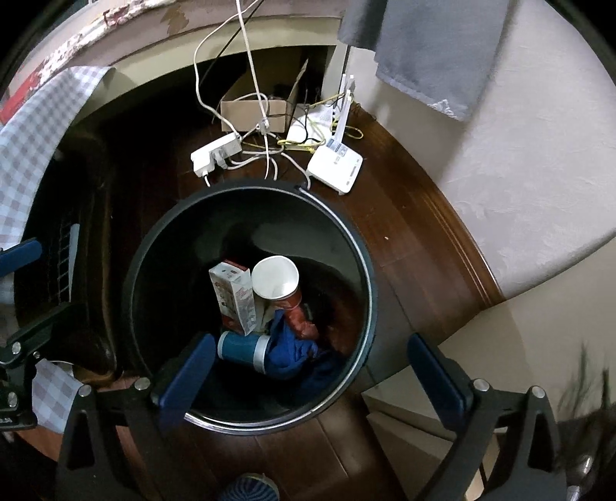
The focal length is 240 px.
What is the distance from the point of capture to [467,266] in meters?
0.471

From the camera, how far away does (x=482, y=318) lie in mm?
389

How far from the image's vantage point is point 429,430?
0.542ft

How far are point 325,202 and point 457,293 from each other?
0.421 metres

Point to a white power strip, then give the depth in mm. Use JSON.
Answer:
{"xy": [217, 152], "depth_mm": 514}

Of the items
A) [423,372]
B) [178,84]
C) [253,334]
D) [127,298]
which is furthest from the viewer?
[178,84]

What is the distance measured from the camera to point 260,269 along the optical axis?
34.9 centimetres

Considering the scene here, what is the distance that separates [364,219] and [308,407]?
440 millimetres

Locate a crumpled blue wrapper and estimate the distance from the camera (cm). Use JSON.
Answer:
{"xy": [292, 354], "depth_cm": 33.2}

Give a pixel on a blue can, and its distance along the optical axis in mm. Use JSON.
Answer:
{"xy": [242, 347], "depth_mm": 337}

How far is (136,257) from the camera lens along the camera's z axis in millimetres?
194

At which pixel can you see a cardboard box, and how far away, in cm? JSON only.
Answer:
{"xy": [253, 110], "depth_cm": 53.8}

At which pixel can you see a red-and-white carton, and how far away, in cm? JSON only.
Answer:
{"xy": [233, 292], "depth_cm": 31.2}

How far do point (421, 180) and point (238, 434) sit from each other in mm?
611

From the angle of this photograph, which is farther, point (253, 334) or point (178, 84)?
point (178, 84)

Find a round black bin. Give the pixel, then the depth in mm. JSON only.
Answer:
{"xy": [184, 251], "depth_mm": 260}

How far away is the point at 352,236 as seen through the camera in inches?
8.52

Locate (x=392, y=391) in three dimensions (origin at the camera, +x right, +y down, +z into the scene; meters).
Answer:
(0.120, 0.186, 0.300)

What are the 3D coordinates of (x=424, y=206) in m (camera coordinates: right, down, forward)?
(0.284, -0.148, 0.530)

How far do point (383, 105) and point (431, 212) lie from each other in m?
0.330

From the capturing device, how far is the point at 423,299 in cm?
46.0

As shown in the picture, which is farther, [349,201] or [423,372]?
[349,201]

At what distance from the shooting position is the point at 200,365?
0.090 m
